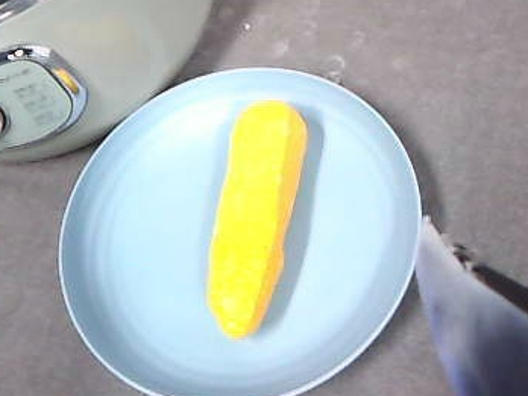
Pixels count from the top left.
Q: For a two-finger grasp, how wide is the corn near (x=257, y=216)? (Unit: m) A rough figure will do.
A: Looks like 0.04 m.
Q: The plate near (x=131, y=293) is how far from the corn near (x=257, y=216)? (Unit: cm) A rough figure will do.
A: I'd say 9 cm.
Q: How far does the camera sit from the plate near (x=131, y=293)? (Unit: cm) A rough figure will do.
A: I'd say 38 cm.
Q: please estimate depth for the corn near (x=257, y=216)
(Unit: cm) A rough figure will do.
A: 35 cm or so.
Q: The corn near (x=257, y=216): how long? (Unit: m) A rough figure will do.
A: 0.13 m or so.
